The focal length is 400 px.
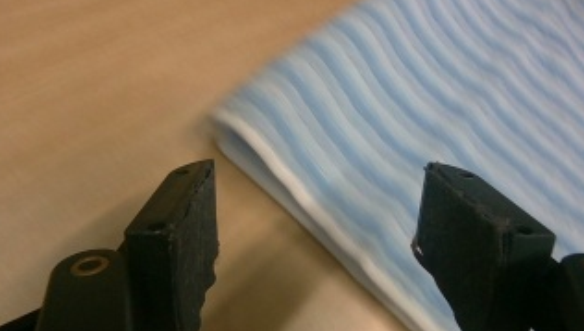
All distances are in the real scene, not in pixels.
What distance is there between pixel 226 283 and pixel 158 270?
0.188 feet

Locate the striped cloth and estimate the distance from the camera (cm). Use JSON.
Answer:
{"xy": [483, 97], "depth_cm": 19.3}

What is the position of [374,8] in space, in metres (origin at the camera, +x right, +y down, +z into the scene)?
(0.039, -0.075, 0.195)

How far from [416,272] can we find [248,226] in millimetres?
60

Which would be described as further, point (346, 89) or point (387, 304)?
point (346, 89)

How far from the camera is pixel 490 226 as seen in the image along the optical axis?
0.244ft

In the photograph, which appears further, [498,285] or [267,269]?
[267,269]

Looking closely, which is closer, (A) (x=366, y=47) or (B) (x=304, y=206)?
(B) (x=304, y=206)

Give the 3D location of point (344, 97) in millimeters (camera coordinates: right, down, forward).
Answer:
(21, -28, 165)

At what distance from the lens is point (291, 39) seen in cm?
17.6

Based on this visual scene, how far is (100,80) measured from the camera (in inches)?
5.62

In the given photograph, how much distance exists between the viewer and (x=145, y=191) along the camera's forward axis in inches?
5.08

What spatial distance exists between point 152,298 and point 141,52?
0.365 feet

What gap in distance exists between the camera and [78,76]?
14.1cm

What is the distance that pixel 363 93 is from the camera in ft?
0.556

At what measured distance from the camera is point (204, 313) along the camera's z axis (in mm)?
117

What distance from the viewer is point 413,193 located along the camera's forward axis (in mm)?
154

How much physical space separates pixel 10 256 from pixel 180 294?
0.237ft
